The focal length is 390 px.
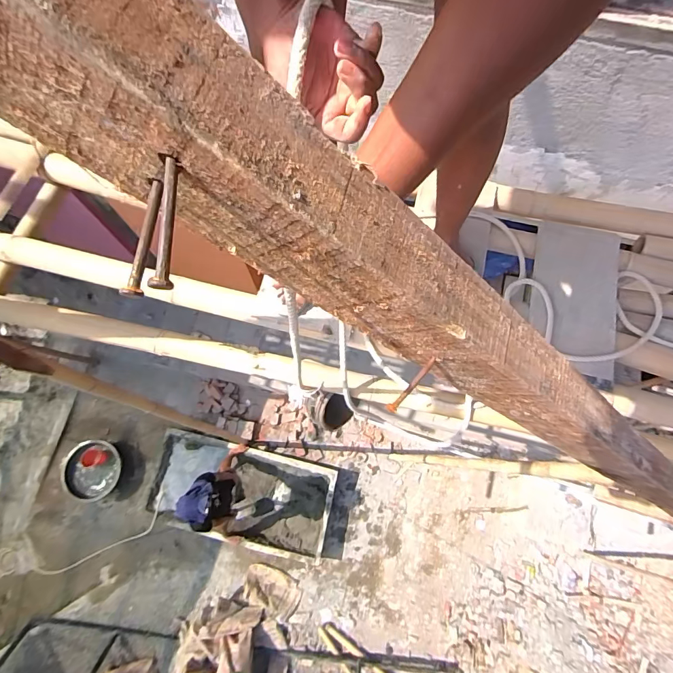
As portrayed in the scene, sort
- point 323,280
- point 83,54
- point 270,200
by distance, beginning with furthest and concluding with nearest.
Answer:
point 323,280 > point 270,200 > point 83,54

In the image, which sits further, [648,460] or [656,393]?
[656,393]

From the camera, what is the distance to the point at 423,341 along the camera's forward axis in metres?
0.21

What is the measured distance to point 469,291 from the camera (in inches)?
7.85

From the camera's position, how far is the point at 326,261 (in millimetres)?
159

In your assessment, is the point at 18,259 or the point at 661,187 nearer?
the point at 18,259

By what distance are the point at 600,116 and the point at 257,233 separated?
1.27m

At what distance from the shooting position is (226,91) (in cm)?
11.8

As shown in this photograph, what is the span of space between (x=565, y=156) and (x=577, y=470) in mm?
1035

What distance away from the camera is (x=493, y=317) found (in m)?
0.22

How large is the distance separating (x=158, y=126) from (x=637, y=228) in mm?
1335

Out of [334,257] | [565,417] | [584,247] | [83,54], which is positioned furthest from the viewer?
[584,247]

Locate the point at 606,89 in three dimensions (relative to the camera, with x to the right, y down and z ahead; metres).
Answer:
(0.667, -0.611, 0.976)

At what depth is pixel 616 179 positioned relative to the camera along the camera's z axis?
1.22m

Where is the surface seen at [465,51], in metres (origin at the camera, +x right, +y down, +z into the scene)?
(0.093, -0.206, 0.285)

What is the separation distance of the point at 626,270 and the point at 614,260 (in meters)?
0.04

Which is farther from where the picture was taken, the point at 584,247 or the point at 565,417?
the point at 584,247

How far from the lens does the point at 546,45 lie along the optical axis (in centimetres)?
27.2

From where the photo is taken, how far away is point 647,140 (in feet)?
3.51

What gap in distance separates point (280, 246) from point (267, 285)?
2.822 ft

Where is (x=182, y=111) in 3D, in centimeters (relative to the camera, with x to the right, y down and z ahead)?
(-4.2, -6.2, 10.8)

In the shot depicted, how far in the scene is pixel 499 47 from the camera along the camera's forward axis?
27.6 centimetres

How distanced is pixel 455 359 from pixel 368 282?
90 mm
